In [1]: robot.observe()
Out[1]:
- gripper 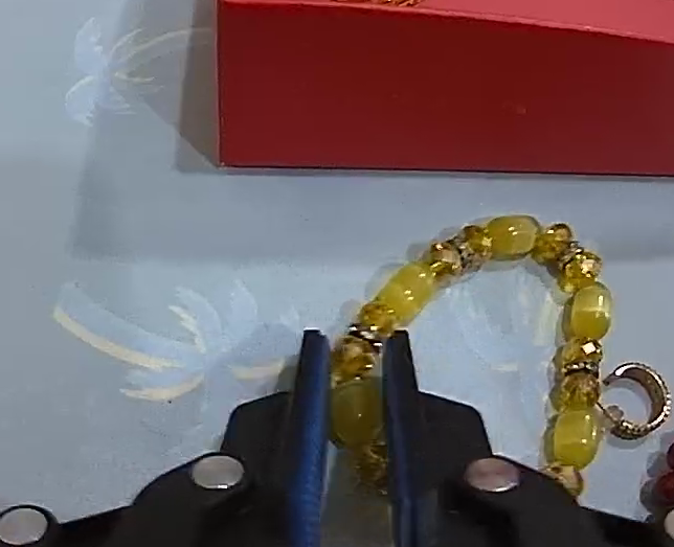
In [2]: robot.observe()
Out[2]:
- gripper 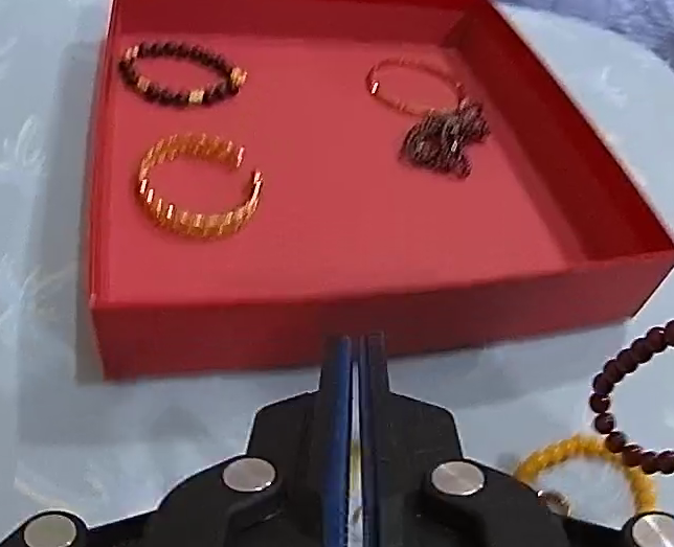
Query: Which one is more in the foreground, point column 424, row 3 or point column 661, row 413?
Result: point column 661, row 413
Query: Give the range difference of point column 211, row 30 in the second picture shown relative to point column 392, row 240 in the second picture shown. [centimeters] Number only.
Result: 7
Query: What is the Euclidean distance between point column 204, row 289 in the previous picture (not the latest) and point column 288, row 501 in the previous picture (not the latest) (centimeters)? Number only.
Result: 6
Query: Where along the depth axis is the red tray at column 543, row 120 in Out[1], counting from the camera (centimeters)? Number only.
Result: 14
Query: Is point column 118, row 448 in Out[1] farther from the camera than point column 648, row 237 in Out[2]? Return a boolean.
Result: false
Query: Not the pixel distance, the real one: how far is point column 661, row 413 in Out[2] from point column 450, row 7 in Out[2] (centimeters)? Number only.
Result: 29
